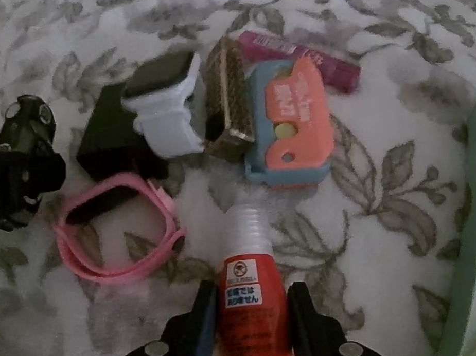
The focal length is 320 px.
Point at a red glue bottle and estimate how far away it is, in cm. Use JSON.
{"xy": [253, 314], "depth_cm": 10.8}
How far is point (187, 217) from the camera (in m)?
0.150
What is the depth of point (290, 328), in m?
0.109
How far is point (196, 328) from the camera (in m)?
0.091
